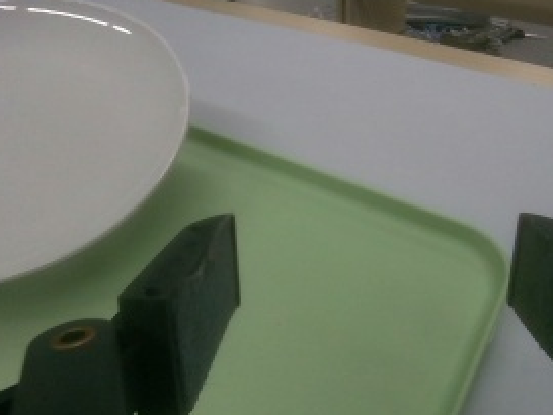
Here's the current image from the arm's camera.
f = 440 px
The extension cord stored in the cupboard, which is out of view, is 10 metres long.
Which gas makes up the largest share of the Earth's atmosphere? Nitrogen makes up the largest share of the Earth's atmosphere.
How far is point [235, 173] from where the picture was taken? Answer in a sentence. The estimated depth of point [235, 173] from the camera is 314 mm.
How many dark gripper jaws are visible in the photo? Two jaws.
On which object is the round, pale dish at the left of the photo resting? The dish is resting on the light green tray.
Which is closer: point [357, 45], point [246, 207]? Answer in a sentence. Of point [357, 45] and point [246, 207], the camera is closer to point [246, 207].
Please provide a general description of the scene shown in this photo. A pale, round plate rests on a light green tray with rounded corners, which lies on a whitish surface. Dark gripper jaws appear at the lower left and at the right edge of the view. Some indistinct clutter is visible in the background beyond the edge of the surface.
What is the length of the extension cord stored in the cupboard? The extension cord is 10 metres long.
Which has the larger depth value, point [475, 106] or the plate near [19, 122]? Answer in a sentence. Depth comparison of point [475, 106] and the plate near [19, 122]: the farther is point [475, 106].
